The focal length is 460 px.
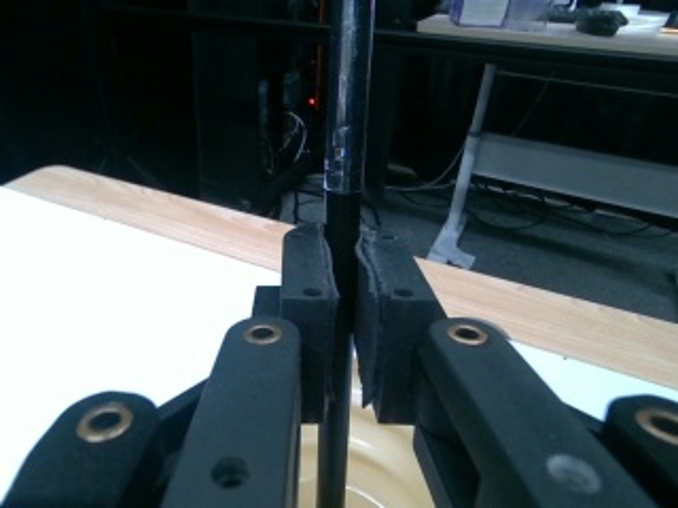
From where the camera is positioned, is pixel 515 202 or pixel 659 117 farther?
pixel 515 202

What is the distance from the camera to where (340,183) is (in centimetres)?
9.5

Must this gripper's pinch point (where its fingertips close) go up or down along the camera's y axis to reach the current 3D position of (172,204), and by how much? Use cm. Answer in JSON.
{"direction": "up", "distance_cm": 6.1}

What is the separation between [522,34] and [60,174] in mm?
887

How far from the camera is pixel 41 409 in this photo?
0.826ft

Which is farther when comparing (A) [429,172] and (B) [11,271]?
(A) [429,172]

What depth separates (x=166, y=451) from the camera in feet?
0.196

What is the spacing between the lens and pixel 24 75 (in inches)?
43.34

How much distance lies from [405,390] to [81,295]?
0.328m

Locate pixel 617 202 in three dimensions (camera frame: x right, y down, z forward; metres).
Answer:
(0.840, -0.158, 1.461)

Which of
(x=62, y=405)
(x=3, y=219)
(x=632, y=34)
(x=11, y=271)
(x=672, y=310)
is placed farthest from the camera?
(x=672, y=310)

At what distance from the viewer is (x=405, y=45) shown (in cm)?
93.3

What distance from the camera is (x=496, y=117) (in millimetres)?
1505

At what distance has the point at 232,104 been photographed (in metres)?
1.411

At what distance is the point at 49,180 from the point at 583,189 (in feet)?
4.806

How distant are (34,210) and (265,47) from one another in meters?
1.357

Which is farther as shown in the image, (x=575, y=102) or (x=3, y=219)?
(x=575, y=102)

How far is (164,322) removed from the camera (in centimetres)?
31.7

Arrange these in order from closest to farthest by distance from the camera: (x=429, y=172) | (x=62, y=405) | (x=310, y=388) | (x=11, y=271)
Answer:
(x=310, y=388), (x=62, y=405), (x=11, y=271), (x=429, y=172)

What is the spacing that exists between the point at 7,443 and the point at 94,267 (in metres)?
0.161

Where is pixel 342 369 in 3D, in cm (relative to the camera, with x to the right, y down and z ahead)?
(0.0, 2.6, 10.5)

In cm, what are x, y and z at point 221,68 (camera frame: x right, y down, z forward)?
(-35.2, -55.3, 134.4)

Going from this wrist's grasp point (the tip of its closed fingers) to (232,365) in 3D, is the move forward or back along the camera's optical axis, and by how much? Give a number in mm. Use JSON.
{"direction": "back", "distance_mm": 49}

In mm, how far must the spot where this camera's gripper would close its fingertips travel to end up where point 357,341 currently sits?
20

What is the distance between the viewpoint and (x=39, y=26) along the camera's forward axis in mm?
1090

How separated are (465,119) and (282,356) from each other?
1773 mm

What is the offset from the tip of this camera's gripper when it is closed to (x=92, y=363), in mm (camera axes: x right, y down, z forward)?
(-158, 63, 169)
